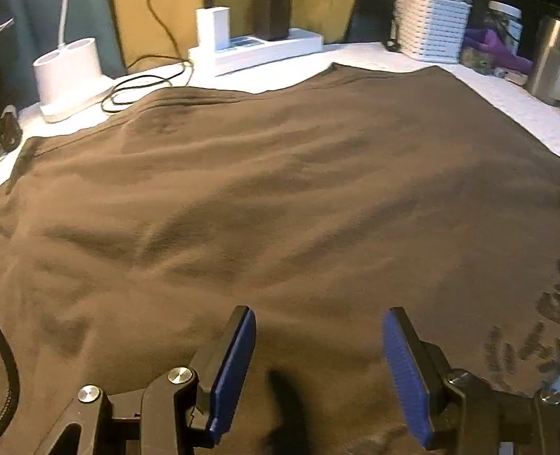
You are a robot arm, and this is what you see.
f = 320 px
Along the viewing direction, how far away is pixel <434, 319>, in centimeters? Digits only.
14
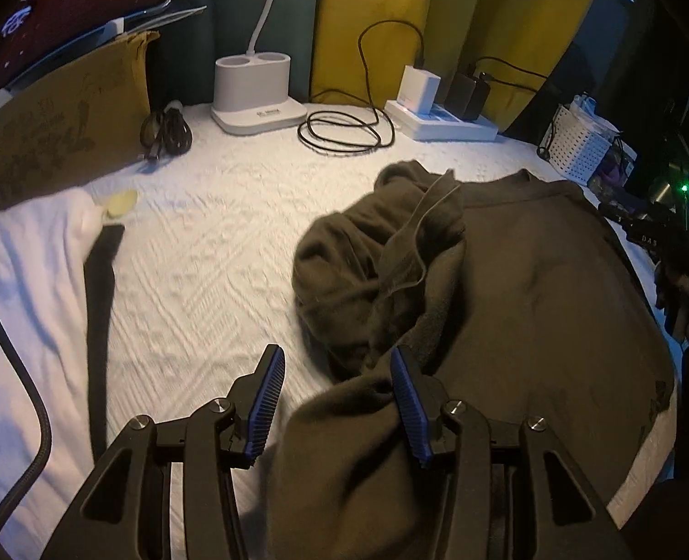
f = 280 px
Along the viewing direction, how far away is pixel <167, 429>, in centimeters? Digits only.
7
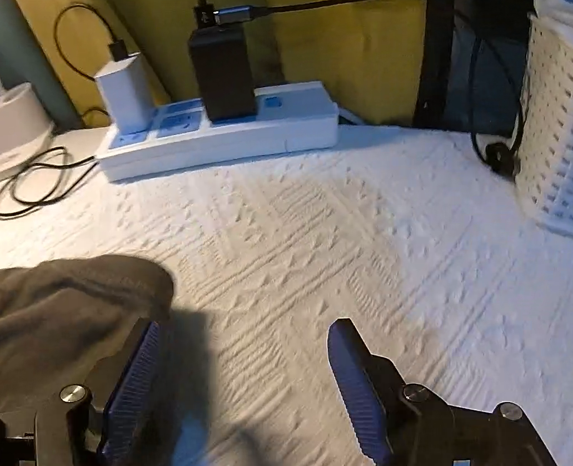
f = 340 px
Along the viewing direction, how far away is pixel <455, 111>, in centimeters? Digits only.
24
